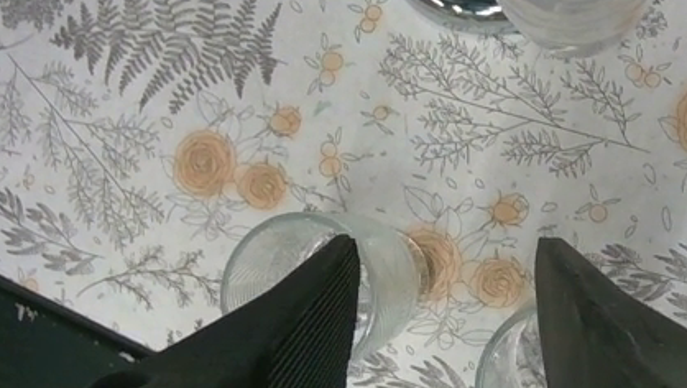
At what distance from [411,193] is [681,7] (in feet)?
0.576

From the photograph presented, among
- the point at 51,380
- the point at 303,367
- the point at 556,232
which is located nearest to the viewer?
the point at 303,367

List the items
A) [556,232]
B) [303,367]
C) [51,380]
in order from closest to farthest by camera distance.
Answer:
1. [303,367]
2. [556,232]
3. [51,380]

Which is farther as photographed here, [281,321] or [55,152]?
[55,152]

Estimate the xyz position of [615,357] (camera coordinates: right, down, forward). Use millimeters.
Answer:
(32, 19, 81)

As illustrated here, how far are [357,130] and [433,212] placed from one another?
0.064 m

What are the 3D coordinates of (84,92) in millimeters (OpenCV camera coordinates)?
(-160, -64, 471)

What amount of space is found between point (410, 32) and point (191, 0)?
0.141 metres

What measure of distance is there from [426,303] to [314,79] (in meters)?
0.143

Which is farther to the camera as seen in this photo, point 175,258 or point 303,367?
point 175,258

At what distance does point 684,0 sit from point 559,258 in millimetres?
289

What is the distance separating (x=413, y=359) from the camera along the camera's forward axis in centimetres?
38.9

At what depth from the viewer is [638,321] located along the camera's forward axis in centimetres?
9.4

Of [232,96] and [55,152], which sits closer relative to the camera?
[232,96]

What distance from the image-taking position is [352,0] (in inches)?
16.26

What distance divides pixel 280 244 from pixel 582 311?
0.684 ft

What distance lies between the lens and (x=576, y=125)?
14.39 inches

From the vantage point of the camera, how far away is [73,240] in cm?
46.7

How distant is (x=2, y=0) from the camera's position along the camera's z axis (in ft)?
1.631

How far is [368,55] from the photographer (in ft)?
1.338

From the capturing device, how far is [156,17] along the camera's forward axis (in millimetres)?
457

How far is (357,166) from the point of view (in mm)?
406

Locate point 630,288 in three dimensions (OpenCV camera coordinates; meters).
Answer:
(0.148, 0.049, 0.352)
